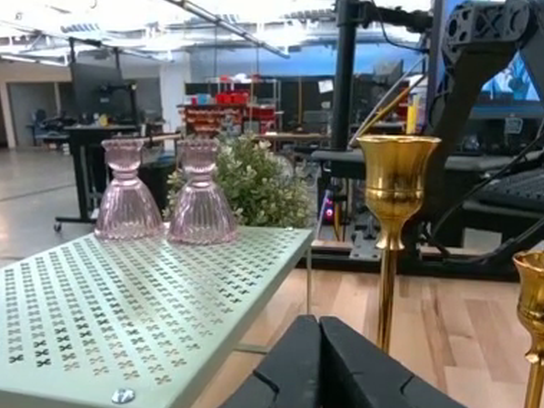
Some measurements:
- Should the hand be moved left or right to match up with the gold candle stick holder located at 395,154?
- right
- In the approach direction, what's the distance between the fingertips and the gold candle stick holder located at 395,154?
- 8.4 cm
